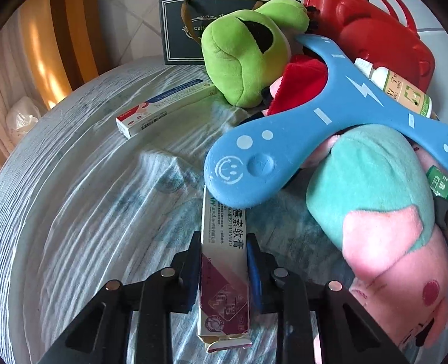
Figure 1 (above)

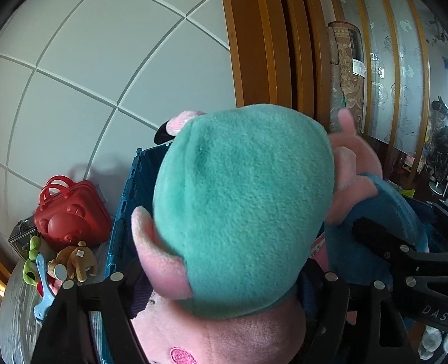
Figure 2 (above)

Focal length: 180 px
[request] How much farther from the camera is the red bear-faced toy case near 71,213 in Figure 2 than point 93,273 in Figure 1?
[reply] 34.2 cm
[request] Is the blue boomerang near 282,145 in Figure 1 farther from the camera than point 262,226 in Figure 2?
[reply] yes
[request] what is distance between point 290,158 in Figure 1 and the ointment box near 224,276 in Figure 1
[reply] 7.6 cm
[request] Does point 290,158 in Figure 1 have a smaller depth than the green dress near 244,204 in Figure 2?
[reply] no
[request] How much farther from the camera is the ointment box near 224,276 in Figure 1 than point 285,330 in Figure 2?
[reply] 2.5 cm
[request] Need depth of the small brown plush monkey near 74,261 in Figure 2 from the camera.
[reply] 36.8 cm
